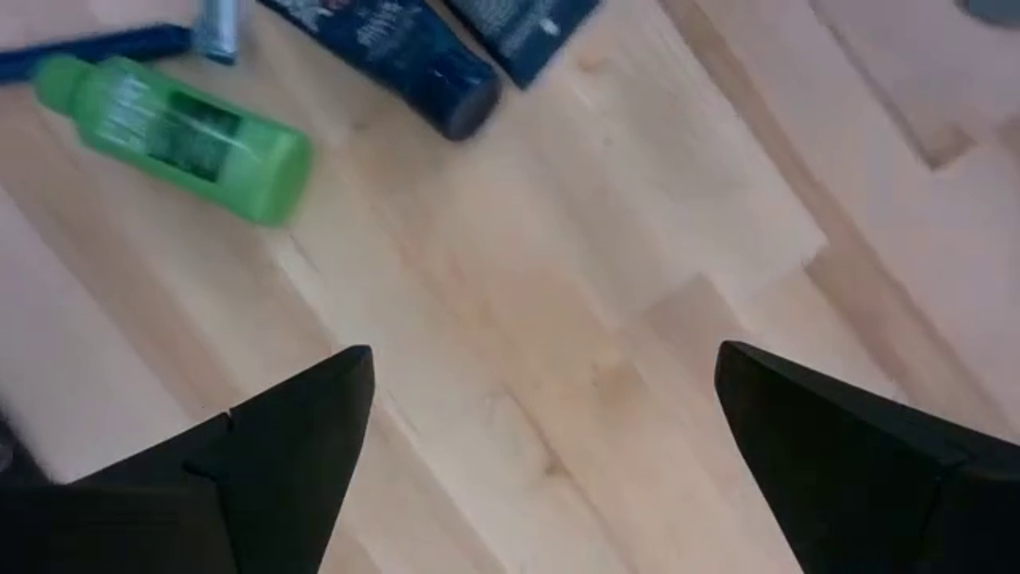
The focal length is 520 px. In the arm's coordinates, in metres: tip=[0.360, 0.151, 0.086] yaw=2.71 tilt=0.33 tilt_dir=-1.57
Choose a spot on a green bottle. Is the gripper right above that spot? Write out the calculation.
Green bottle: pixel (164, 126)
Going straight down, the gripper lands at: (570, 317)
Error right in the image ≈ -0.141 m
Error up in the image ≈ 0.069 m
Image right, in the arm's axes = (cos(yaw), sin(yaw)) = (cos(2.71), sin(2.71)) = (-0.908, 0.418)
Image up, in the arm's axes = (-sin(yaw), cos(yaw)) = (-0.418, -0.908)
Move = error right × image right + error up × image up = -0.141 × (-0.908, 0.418) + 0.069 × (-0.418, -0.908) = (0.099, -0.122) m
Target = tip + move = (0.360, 0.151) + (0.099, -0.122) = (0.459, 0.029) m
Distance to move = √(0.099² + (-0.122)²) = 0.157 m
Lined up (within 0.02 m)? 0.157 ≥ 0.02, so no
